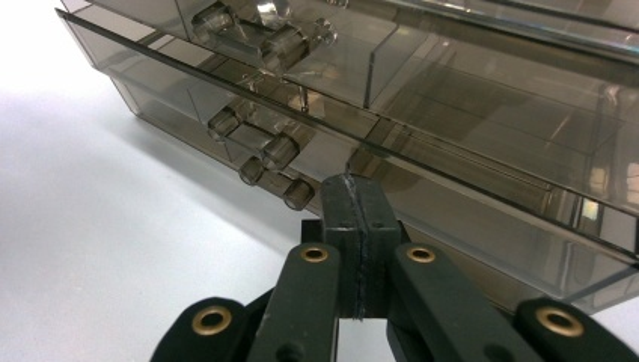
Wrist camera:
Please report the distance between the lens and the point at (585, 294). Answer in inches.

3.0

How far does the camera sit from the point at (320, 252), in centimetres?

7.1

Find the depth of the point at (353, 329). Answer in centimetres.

12.4

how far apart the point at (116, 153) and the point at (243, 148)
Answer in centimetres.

8.8

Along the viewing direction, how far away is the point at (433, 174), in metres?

0.074

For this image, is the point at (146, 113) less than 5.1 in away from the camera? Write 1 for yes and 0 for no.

0

